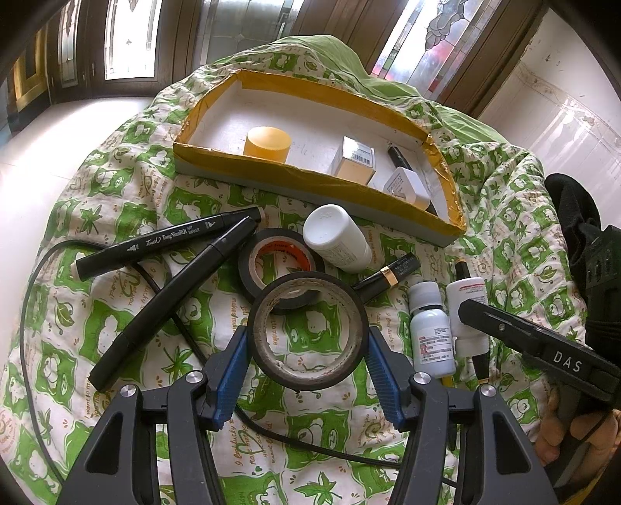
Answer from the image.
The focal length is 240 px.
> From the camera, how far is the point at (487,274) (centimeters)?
~23 centimeters
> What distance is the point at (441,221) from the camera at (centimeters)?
~20 centimeters
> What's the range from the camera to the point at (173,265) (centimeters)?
~14 centimeters
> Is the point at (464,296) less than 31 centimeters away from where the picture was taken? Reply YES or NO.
YES
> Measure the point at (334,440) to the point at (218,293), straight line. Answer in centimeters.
~12 centimeters
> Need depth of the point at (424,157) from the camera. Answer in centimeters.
~29 centimeters
